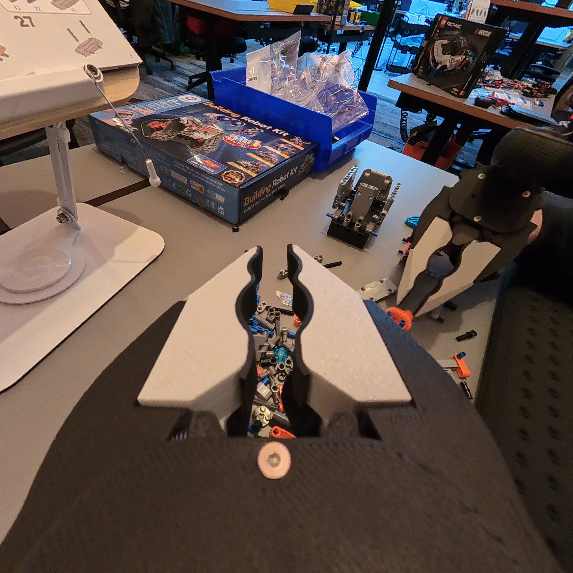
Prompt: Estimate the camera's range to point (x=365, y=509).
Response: Around 0.045 m.

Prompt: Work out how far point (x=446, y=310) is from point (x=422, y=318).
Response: Around 0.039 m.

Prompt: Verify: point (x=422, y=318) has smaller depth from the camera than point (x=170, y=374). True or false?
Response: False.

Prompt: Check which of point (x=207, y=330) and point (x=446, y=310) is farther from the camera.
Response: Point (x=446, y=310).

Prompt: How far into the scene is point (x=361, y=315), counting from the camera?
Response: Around 0.090 m.

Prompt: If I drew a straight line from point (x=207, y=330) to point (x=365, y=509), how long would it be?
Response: Around 0.057 m.

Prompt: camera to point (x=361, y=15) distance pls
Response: Around 2.919 m.

